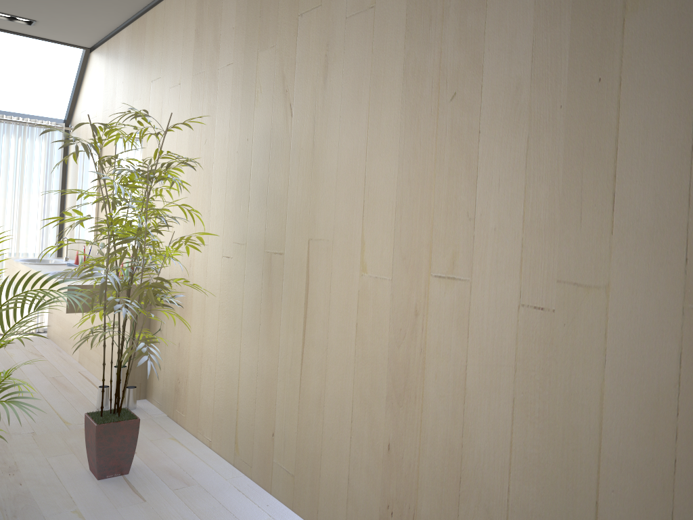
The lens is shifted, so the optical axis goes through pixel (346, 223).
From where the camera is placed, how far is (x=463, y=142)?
192cm

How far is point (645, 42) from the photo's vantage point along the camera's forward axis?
1467 mm

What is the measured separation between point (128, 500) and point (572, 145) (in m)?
2.30

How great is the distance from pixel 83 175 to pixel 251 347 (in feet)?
11.1

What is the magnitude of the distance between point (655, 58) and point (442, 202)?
0.76m

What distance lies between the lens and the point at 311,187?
2.58 m

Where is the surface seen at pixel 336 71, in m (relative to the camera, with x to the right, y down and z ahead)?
(-0.04, -0.63, 2.48)

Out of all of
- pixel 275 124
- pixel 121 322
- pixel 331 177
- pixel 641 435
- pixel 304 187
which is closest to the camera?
pixel 641 435

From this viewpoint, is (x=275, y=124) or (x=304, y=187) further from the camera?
(x=275, y=124)

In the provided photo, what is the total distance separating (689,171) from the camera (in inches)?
53.9

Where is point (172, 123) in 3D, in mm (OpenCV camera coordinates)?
(-1125, -651, 3882)

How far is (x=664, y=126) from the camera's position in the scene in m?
1.42

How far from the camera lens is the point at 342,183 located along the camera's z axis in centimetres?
241

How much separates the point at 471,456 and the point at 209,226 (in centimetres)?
205

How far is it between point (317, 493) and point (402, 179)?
1.33m

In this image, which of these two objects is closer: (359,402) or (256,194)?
(359,402)

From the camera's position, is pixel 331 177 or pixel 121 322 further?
pixel 121 322

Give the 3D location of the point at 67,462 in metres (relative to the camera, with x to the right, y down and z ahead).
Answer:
(-1.37, 1.17, 2.94)

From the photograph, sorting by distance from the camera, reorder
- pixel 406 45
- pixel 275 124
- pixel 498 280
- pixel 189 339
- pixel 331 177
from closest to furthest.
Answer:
pixel 498 280
pixel 406 45
pixel 331 177
pixel 275 124
pixel 189 339

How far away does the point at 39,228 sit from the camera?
19.3 ft

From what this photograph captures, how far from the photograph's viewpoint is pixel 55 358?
16.4 feet

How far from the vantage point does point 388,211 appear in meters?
2.18

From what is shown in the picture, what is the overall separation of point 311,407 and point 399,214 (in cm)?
95
